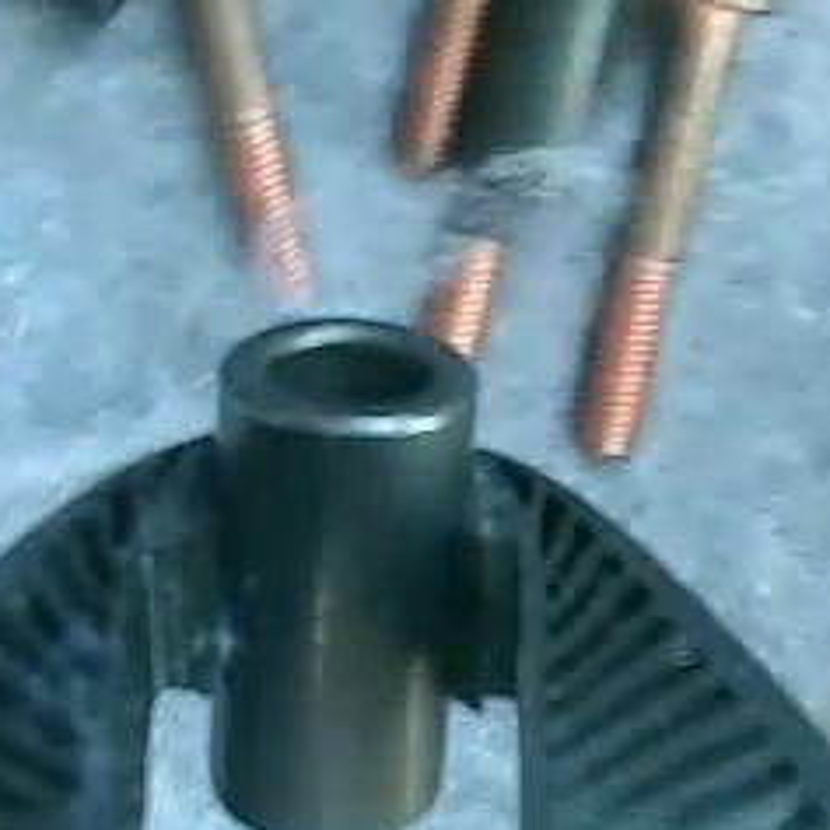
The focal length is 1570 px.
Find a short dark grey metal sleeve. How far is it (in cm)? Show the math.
Pixel: (344, 432)
Endpoints: (227, 579), (465, 587)
Span in pixels = sqrt((465 - 227)**2 + (587 - 579)**2) = 238 px
True span ~ 1.9 cm
Distance from the camera = focal length * true span / span in pixels = 1570 * 1.9 / 238 = 12.5 cm
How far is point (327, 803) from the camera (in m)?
0.12
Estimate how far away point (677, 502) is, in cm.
23.3
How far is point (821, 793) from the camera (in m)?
0.09
